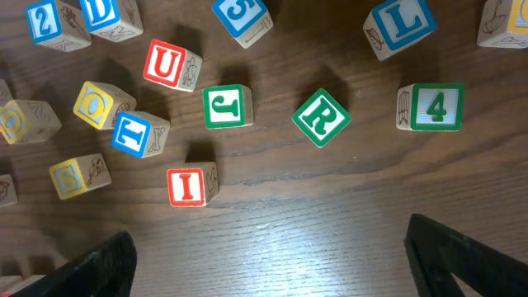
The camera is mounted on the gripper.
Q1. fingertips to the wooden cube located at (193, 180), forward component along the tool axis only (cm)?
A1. around 10.3 centimetres

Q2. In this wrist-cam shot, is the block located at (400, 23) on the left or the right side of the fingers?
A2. right

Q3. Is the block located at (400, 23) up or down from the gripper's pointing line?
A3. up

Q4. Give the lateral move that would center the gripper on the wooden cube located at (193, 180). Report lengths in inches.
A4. left 2.1 inches

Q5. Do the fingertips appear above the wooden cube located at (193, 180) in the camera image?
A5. no

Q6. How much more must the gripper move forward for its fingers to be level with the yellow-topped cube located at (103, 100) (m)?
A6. around 0.134 metres

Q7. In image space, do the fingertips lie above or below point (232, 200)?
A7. below

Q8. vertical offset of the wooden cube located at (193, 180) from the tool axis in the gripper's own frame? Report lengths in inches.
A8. down 1.4 inches

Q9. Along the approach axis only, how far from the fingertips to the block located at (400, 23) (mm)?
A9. around 113 millimetres

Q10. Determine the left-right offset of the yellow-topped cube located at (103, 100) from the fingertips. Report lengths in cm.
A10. left 12.6 centimetres

